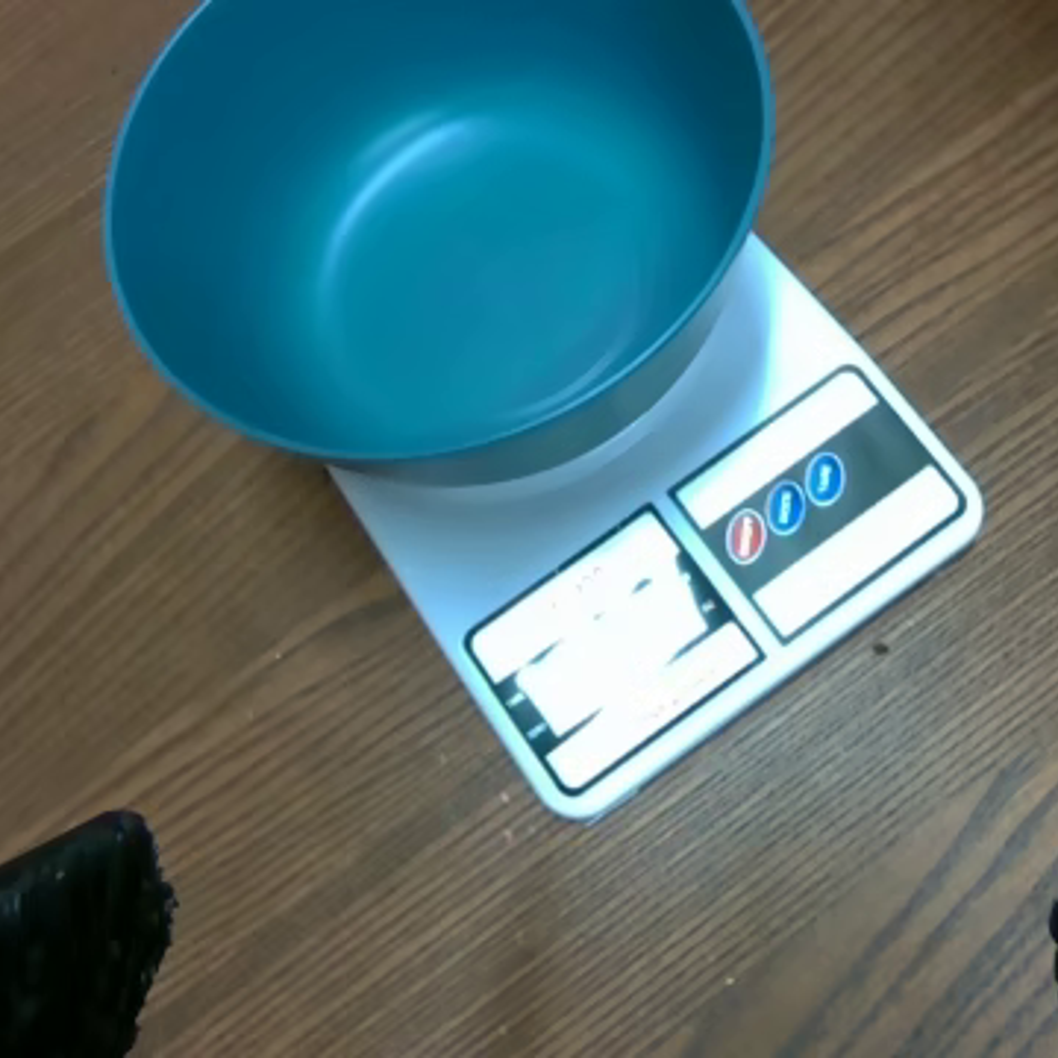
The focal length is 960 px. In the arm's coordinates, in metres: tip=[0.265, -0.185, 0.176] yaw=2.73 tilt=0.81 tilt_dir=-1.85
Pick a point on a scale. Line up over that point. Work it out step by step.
Scale: pixel (821, 512)
Spot straight below the gripper: (715, 875)
Gap right in the image ~ 0.033 m
Gap up in the image ~ 0.099 m
Image right, in the arm's axes = (cos(yaw), sin(yaw)) = (cos(2.73), sin(2.73)) = (-0.916, 0.400)
Image up, in the arm's axes = (-sin(yaw), cos(yaw)) = (-0.400, -0.916)
Move = gap right * image right + gap up * image up = 0.033 * (-0.916, 0.400) + 0.099 * (-0.400, -0.916) = (-0.070, -0.077) m
New position = tip + move = (0.265, -0.185) + (-0.070, -0.077) = (0.195, -0.262) m
Distance to move = sqrt((-0.070)**2 + (-0.077)**2) = 0.104 m
Lined up before the move (within 0.02 m)? 0.104 >= 0.02, so no
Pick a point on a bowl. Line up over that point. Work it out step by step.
Bowl: pixel (427, 236)
Spot straight below the gripper: (715, 875)
Gap right in the image ~ -0.084 m
Gap up in the image ~ 0.187 m
Image right, in the arm's axes = (cos(yaw), sin(yaw)) = (cos(2.73), sin(2.73)) = (-0.916, 0.400)
Image up, in the arm's axes = (-sin(yaw), cos(yaw)) = (-0.400, -0.916)
Move = gap right * image right + gap up * image up = -0.084 * (-0.916, 0.400) + 0.187 * (-0.400, -0.916) = (0.002, -0.205) m
New position = tip + move = (0.265, -0.185) + (0.002, -0.205) = (0.267, -0.390) m
Distance to move = sqrt(0.002**2 + (-0.205)**2) = 0.205 m
Lined up before the move (within 0.02 m)? 0.205 >= 0.02, so no
